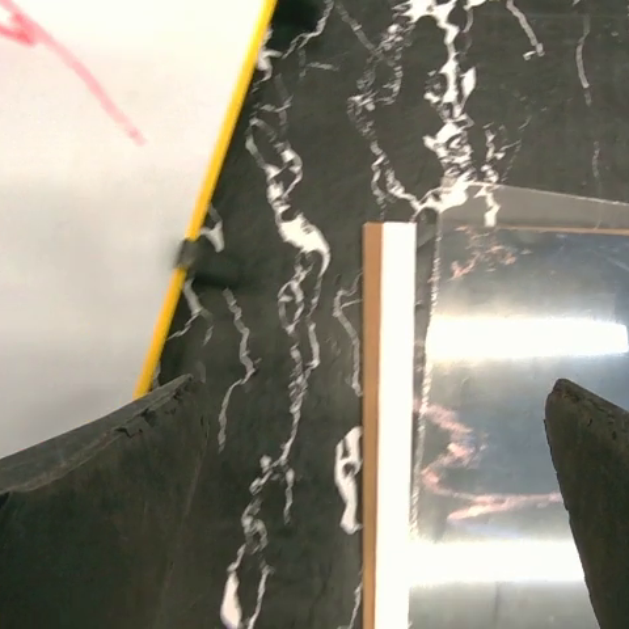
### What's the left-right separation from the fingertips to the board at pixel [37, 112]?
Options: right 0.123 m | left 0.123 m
left 0.123 m

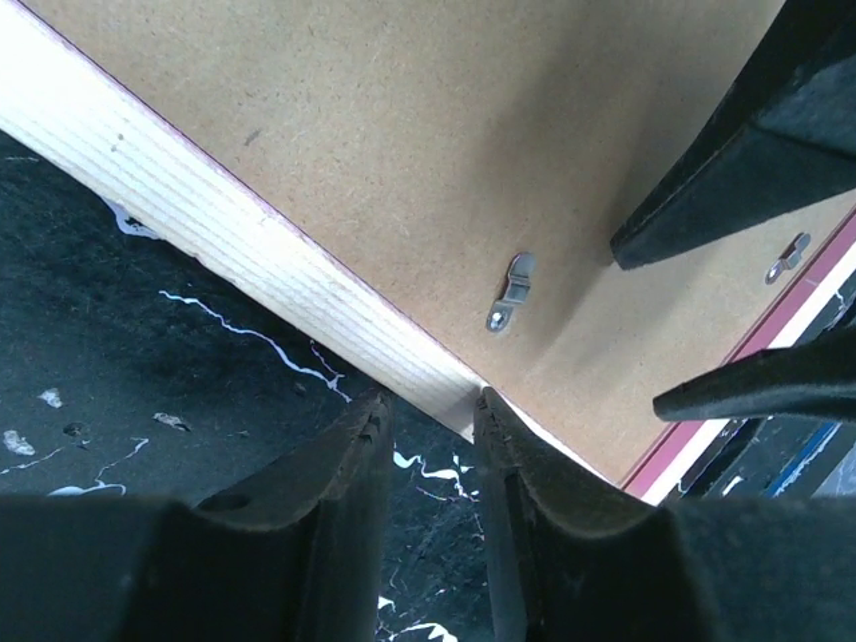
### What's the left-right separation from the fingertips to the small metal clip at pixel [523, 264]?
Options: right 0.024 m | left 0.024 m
right 0.024 m

